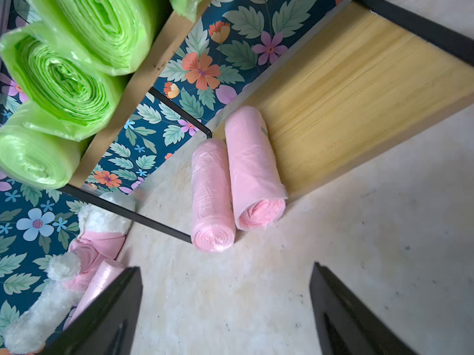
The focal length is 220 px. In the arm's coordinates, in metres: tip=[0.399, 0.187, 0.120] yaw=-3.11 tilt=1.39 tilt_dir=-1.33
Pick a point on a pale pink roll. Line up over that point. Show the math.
Pale pink roll: at (258, 191)
Where the gripper would land: (347, 325)
Error right in the image ≈ -0.013 m
Error up in the image ≈ 0.082 m
Image right, in the arm's axes = (cos(yaw), sin(yaw)) = (cos(-3.11), sin(-3.11)) = (-1.000, -0.032)
Image up, in the arm's axes = (-sin(yaw), cos(yaw)) = (0.032, -1.000)
Move = error right × image right + error up × image up = -0.013 × (-1.000, -0.032) + 0.082 × (0.032, -1.000) = (0.016, -0.082) m
New position = tip + move = (0.399, 0.187) + (0.016, -0.082) = (0.415, 0.105) m
Length of the move = √(0.016² + (-0.082)²) = 0.084 m
Lined up before the move (within 0.02 m)? 0.084 ≥ 0.02, so no
